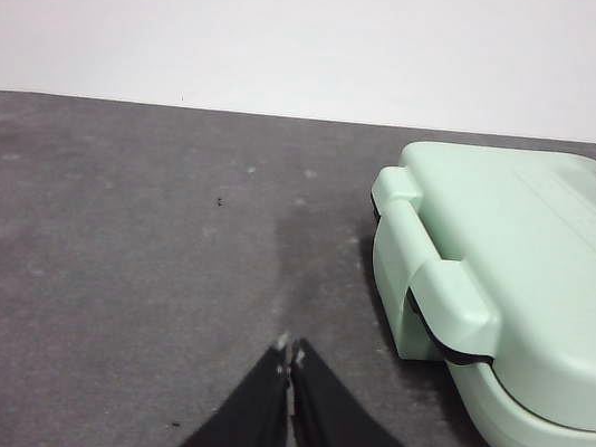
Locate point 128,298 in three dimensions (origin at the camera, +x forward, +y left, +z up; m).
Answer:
(0.331, 0.111, -0.050)

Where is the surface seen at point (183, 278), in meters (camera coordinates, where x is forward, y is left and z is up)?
(0.357, 0.081, -0.039)

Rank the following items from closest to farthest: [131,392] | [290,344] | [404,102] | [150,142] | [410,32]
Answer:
[131,392], [290,344], [150,142], [410,32], [404,102]

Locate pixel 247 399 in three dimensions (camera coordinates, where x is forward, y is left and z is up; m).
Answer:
(0.089, 0.009, -0.031)

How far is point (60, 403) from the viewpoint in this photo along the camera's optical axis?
0.254m

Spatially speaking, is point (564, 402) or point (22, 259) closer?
point (564, 402)

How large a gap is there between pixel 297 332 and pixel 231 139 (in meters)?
0.348

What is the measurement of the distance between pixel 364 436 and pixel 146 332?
25.2 cm

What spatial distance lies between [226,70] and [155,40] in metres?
0.094

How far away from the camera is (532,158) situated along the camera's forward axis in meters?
0.400

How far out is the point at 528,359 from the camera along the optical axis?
0.208 m

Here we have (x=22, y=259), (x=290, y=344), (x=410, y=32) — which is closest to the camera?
(x=290, y=344)

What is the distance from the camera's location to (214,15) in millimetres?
640

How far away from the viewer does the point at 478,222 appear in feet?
0.949

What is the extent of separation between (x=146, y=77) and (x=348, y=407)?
66.1 centimetres

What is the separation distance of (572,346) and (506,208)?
0.401ft

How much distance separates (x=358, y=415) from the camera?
0.084m

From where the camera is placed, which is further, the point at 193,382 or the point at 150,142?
the point at 150,142

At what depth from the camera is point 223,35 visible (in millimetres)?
653

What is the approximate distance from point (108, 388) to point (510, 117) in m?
0.673

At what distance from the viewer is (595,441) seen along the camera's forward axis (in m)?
0.206

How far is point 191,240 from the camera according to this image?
0.401 metres

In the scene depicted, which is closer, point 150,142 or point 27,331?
point 27,331
